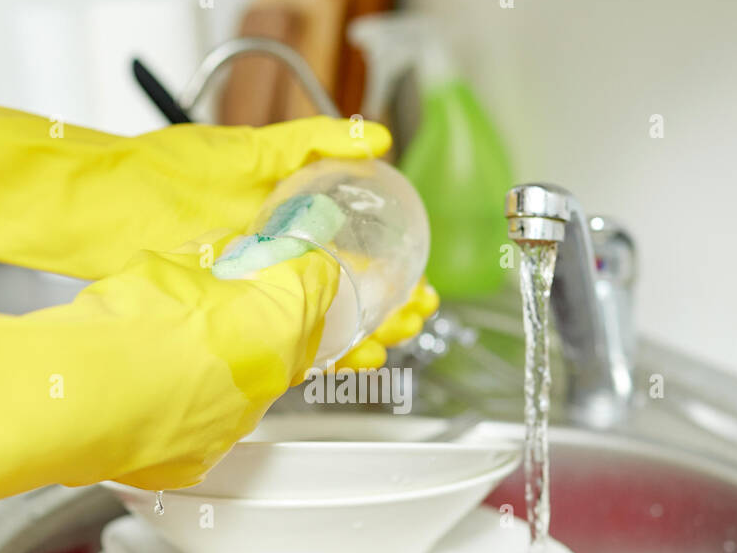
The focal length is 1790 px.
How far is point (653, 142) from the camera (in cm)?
115.9
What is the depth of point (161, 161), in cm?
87.9
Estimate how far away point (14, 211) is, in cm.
85.8
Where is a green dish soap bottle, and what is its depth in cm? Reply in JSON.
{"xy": [443, 153], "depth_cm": 135.1}
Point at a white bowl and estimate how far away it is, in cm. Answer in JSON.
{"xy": [317, 526], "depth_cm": 79.3}
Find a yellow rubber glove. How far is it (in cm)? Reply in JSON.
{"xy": [119, 189], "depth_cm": 87.8}
